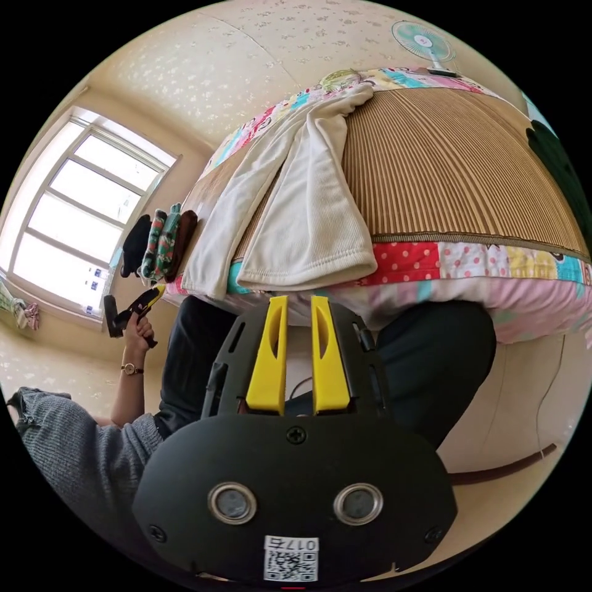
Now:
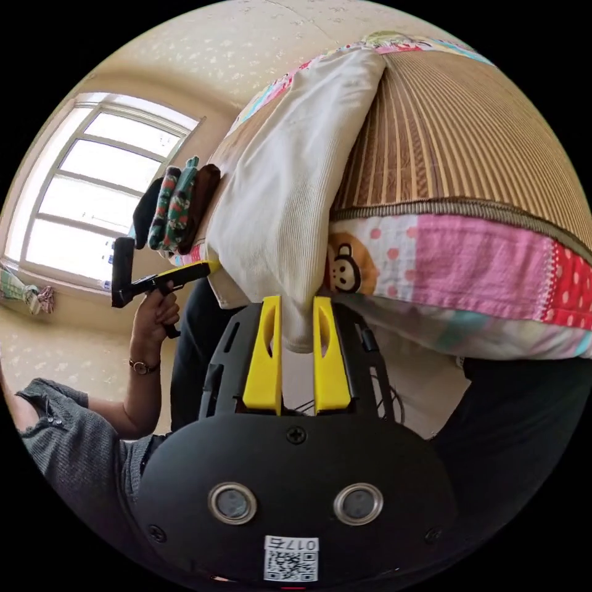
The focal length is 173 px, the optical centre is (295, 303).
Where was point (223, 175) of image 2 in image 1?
[200, 219]
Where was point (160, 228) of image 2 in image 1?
[151, 260]
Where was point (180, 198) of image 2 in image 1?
[168, 237]
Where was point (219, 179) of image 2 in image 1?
[196, 223]
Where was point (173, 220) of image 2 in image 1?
[162, 255]
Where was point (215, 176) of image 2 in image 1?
[193, 220]
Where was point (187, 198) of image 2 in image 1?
[172, 238]
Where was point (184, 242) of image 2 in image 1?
[170, 273]
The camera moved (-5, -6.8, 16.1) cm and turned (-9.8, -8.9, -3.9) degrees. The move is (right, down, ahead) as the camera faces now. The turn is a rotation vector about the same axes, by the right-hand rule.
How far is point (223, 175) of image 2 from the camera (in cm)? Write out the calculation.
In image 1: (200, 219)
Lens distortion: too large to triangulate
Estimated depth: about 44.6 cm
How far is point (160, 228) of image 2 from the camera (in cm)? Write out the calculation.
In image 1: (151, 260)
Lens distortion: too large to triangulate
Estimated depth: about 37.9 cm
